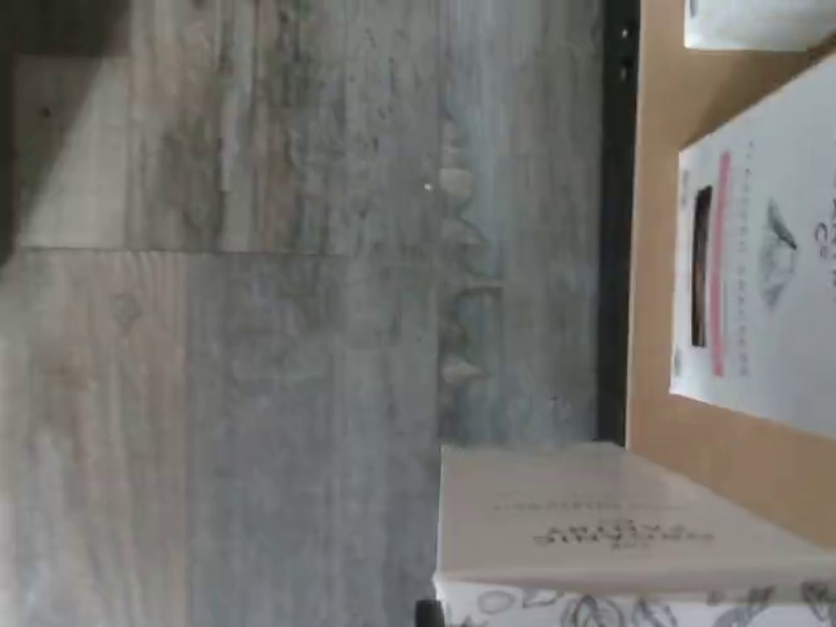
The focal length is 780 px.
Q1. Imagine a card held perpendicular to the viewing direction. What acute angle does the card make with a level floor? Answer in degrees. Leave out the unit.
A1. 2

